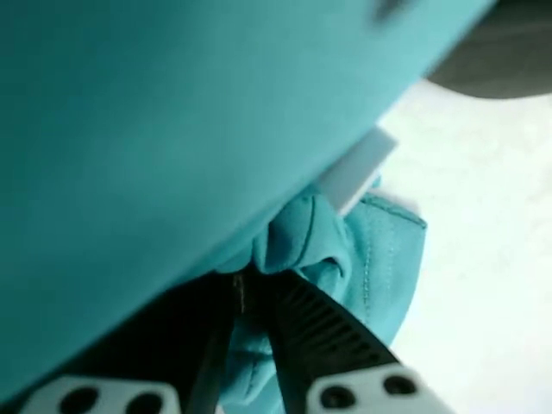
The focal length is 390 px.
[INFO] point x=34, y=401 z distance from camera: 6.8 cm
[INFO] point x=279, y=290 z distance from camera: 10.9 cm
[INFO] point x=289, y=203 z distance from camera: 10.7 cm
[INFO] point x=310, y=252 z distance from camera: 11.0 cm
[INFO] point x=323, y=283 z distance from camera: 12.1 cm
[INFO] point x=53, y=388 z distance from camera: 7.0 cm
